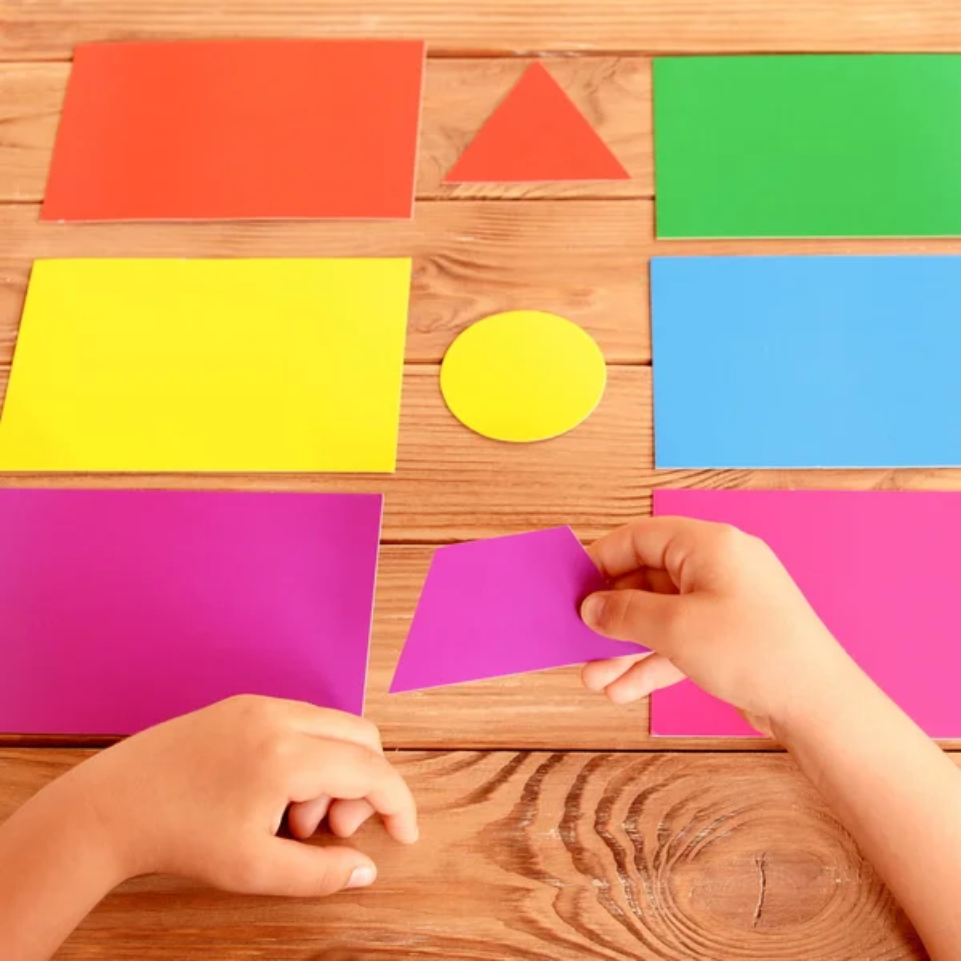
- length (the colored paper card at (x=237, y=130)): 149 mm.
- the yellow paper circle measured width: 62 mm.
